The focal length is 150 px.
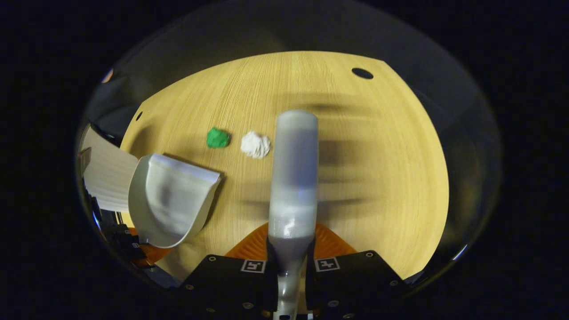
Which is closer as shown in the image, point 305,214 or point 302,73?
point 305,214

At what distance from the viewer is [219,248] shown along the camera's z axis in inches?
6.49

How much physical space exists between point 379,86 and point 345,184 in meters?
0.24

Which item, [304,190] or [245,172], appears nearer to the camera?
[304,190]

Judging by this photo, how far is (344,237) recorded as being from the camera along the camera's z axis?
0.490ft

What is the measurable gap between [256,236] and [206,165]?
146 millimetres

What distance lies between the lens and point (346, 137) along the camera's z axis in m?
0.17

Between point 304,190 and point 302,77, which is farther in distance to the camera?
point 302,77

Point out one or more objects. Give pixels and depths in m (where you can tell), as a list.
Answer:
- bin (109,180)
- white ball (255,144): 0.173 m
- dustpan (171,200): 0.194 m
- green ball (218,137): 0.187 m
- small grey broom (294,169): 0.096 m

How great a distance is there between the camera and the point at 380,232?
0.470 feet

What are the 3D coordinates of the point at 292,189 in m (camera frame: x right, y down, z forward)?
(0.008, 0.011, 0.096)

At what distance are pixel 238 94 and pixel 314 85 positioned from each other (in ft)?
0.44

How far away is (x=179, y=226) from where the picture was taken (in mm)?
183

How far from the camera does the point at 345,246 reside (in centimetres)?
8.5

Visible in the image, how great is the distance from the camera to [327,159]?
172 millimetres

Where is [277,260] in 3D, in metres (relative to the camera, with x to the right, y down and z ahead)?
(-0.003, 0.077, 0.096)

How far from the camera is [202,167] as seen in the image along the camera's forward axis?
0.20 m

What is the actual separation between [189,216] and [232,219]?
81 millimetres
